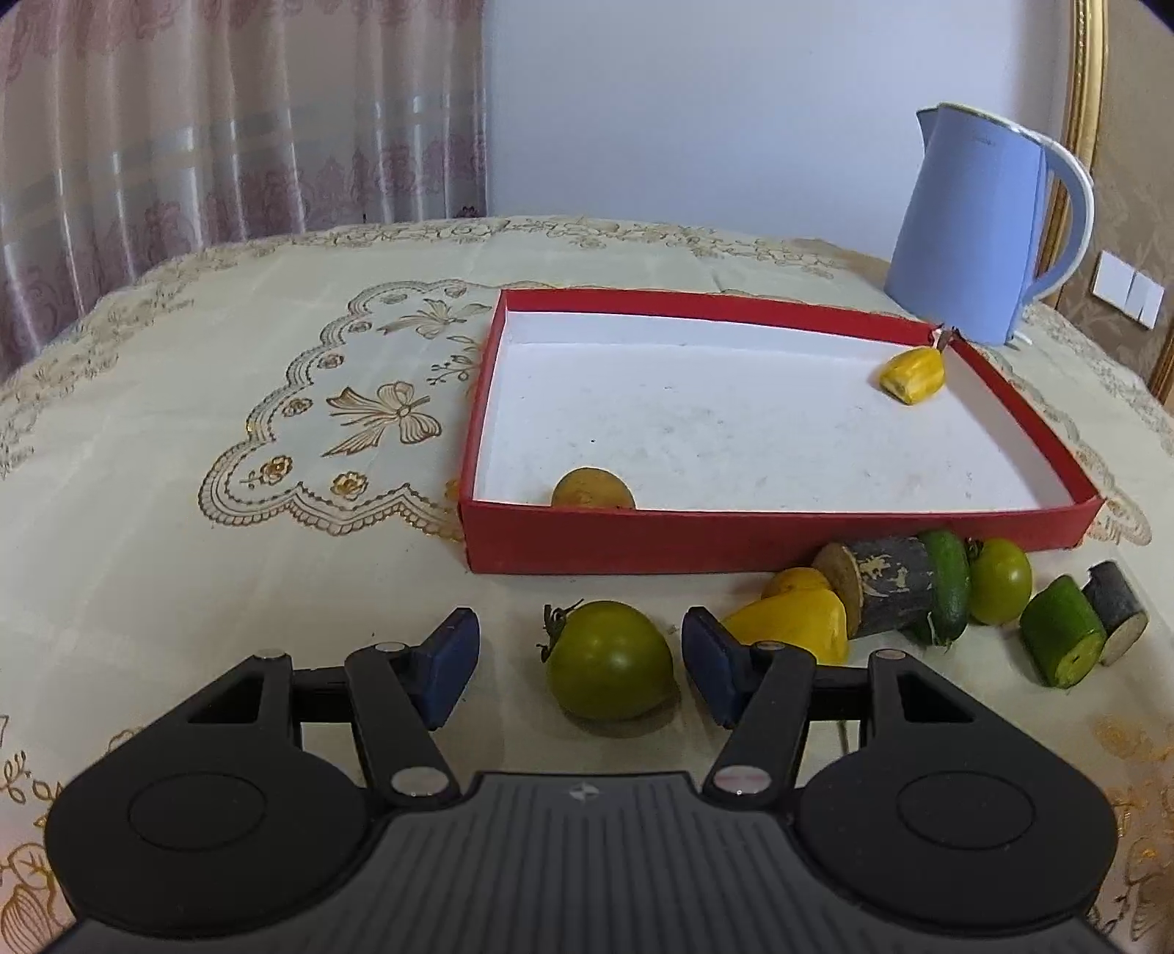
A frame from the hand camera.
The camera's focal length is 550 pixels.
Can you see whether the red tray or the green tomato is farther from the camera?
Farther: the red tray

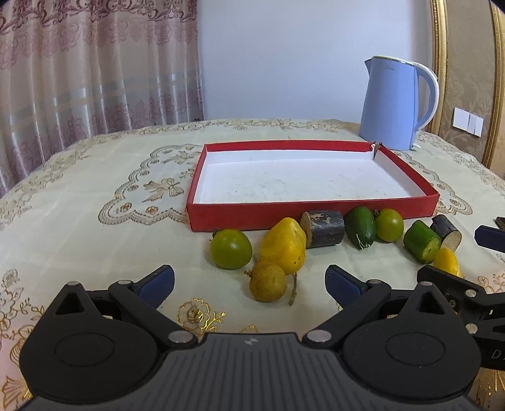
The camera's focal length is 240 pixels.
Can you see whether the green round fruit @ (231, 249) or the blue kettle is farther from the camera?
Farther: the blue kettle

